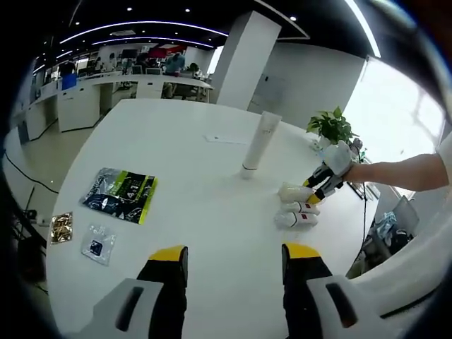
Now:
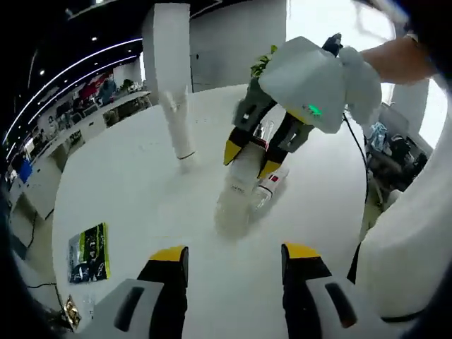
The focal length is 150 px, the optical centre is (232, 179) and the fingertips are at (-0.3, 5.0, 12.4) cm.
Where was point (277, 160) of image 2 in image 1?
[319, 197]
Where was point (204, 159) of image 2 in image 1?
[259, 177]
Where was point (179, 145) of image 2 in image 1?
[251, 157]
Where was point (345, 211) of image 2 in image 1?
[338, 261]
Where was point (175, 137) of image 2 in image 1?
[253, 151]
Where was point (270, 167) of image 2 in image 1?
[313, 199]
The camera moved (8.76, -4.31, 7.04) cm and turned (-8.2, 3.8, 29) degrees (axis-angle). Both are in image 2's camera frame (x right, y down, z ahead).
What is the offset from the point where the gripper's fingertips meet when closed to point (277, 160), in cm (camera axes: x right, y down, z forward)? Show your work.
Match in image 1: (319, 197)
Lens distortion: too large to triangulate
Depth ≈ 21.3 cm
Right of the camera = (x - centre x) × depth / focal length = (277 - 232) × 21.3 / 150 = 6.4 cm
Down from the camera = (y - centre y) × depth / focal length = (160 - 179) × 21.3 / 150 = -2.7 cm
Offset = (right, down, depth) - fingertips = (6.4, -2.7, 21.3) - (-0.3, 5.0, 12.4) = (6.7, -7.7, 8.9) cm
Would the fingertips close on that exact spot? no
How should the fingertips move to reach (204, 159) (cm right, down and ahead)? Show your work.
Match in image 1: (259, 177)
Lens distortion: small
Without the rotation = (259, 177) rotated by (8.2, -3.8, -29) degrees = (240, 146)
Parallax in x = 240 - 204 = 36 px
Pixels from centre = 240 - 232 = 8 px
Depth = (focal length × move right - pixels from centre × move ahead) / parallax = (150 × 8.76 - 8 × 7.04) / 36 = (1314 - 56.32) / 36 = 1257.68 / 36 = 34.9 cm
Right of the camera ≈ -6.7 cm
Down from the camera ≈ -4.7 cm
Offset = (right, down, depth) - fingertips = (-6.7, -4.7, 34.9) - (-0.3, 5.0, 12.4) = (-6.4, -9.7, 22.5) cm
Would the fingertips close on that exact spot? no
